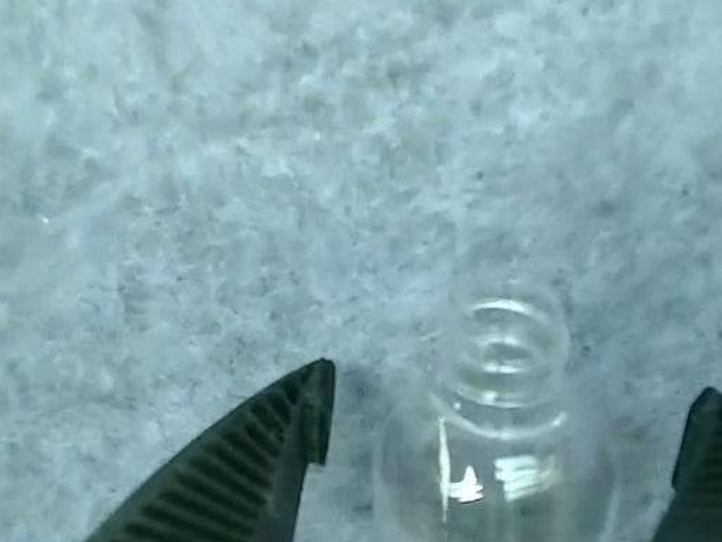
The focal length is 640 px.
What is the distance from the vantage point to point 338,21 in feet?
0.33

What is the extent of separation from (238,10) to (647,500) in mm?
120

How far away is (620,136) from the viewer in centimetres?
10.3

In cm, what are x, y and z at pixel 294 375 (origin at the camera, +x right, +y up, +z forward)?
(-1.2, -1.9, 11.8)

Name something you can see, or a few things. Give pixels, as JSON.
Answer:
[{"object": "uncapped clear bottle", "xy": [506, 466]}]

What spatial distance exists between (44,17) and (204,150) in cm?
3.1

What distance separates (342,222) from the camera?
0.11 metres

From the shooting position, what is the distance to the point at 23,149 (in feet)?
0.37

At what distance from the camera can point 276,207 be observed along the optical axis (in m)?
0.11

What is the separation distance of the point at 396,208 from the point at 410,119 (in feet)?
0.05

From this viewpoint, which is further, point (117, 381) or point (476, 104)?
point (117, 381)

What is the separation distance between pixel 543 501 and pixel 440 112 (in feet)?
0.25

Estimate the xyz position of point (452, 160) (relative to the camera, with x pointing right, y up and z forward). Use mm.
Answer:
(16, 19, 107)

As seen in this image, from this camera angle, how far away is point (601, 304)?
0.12m

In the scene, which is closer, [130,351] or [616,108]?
[616,108]

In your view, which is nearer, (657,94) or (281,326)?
(657,94)

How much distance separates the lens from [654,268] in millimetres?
112

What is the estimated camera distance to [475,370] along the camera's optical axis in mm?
116
